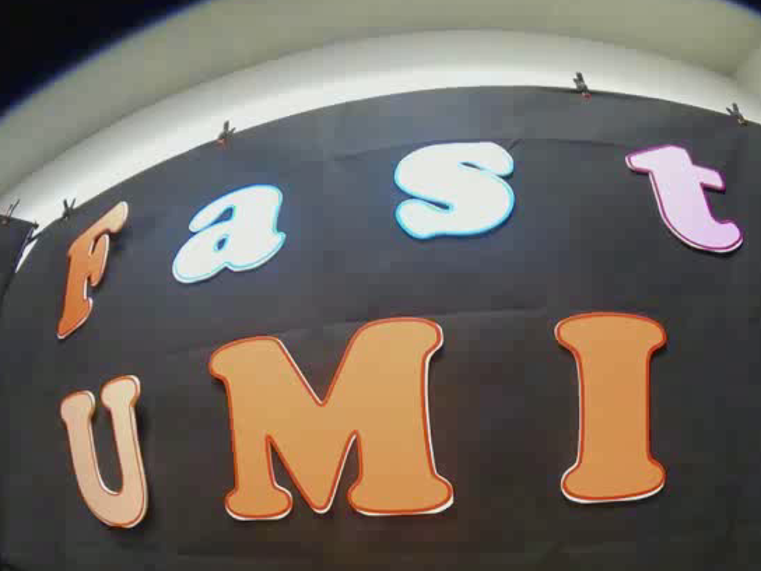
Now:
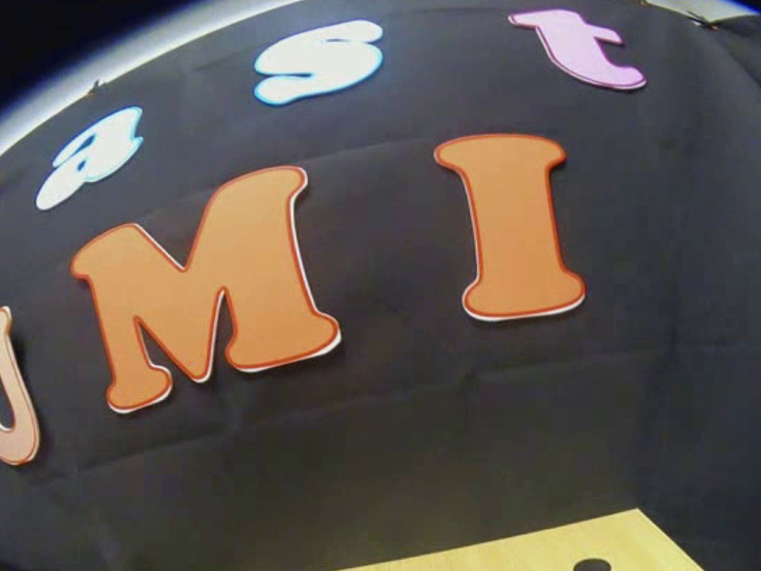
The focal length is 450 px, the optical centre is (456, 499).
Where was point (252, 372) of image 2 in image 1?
[368, 515]
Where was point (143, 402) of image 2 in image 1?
[260, 515]
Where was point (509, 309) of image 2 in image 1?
[599, 494]
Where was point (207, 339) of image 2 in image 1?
[333, 476]
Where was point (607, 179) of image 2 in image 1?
[698, 362]
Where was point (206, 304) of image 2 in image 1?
[337, 443]
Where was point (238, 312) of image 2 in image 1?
[365, 459]
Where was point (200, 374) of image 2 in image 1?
[320, 506]
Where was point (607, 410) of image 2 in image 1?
out of view
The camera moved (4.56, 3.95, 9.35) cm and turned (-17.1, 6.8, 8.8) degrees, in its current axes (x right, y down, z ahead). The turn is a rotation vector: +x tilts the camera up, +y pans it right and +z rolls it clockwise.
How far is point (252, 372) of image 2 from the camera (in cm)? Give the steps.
In image 1: (368, 515)
Lens distortion: too large to triangulate
Estimated depth ≈ 51.1 cm
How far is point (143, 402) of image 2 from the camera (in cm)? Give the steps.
In image 1: (260, 515)
Lens distortion: too large to triangulate
Estimated depth ≈ 50.0 cm
